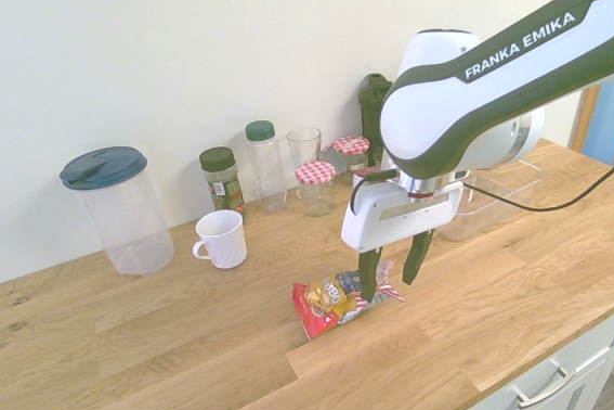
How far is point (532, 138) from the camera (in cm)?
42.4
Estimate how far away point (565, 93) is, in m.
0.300
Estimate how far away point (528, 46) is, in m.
0.293
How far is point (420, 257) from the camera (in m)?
0.632
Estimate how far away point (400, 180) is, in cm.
51.4
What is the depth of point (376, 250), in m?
0.550
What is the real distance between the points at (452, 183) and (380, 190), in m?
0.121
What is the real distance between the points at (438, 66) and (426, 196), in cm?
20.7
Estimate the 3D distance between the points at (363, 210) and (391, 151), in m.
0.118
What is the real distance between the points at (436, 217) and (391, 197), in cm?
11.6
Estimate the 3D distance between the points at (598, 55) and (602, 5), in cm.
2.9
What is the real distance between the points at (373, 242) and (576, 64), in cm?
30.2
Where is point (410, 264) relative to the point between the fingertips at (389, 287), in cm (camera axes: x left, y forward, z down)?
-3.4, 1.1, -3.5
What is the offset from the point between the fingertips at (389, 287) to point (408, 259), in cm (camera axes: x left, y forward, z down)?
-3.1, 1.3, -4.1
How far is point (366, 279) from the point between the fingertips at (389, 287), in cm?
6.2
